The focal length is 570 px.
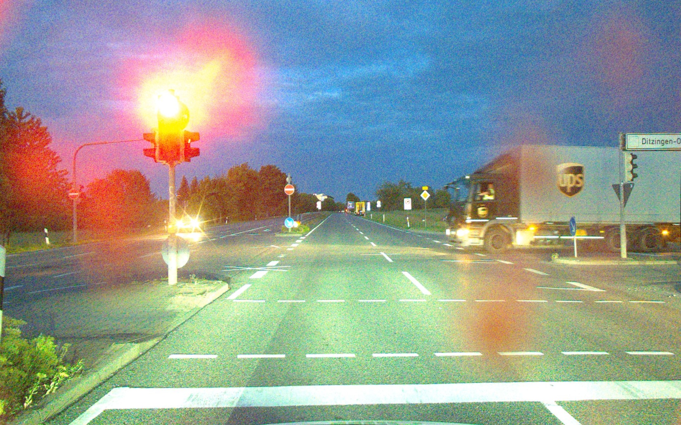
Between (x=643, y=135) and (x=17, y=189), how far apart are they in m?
35.4

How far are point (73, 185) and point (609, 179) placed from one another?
110 ft

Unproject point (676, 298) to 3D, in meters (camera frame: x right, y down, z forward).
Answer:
(6.06, 1.56, 10.51)

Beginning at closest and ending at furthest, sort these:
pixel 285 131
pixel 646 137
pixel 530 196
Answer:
pixel 646 137 < pixel 530 196 < pixel 285 131

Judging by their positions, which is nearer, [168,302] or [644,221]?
[168,302]

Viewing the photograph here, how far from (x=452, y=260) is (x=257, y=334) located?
40.0 feet

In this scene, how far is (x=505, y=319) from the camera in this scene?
812cm

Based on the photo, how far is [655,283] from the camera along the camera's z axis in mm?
12873

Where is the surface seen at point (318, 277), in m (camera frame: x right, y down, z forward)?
(-0.65, 1.52, 13.37)

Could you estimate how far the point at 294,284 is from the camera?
11.9 metres

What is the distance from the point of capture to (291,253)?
2066 centimetres

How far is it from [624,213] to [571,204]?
4.19m

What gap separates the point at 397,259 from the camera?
18607 mm

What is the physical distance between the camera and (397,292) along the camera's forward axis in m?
10.9

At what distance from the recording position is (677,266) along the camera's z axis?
1632 centimetres

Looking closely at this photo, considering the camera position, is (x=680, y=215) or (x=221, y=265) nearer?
(x=221, y=265)

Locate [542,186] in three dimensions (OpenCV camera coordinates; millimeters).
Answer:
(7552, -831, 21962)

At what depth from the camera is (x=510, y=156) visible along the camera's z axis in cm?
2214

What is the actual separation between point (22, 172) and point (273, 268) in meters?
29.0

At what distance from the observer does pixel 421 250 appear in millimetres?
22802

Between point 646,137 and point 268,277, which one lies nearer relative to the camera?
point 268,277

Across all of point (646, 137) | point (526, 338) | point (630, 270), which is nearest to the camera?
point (526, 338)

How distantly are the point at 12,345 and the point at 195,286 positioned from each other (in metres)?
6.31
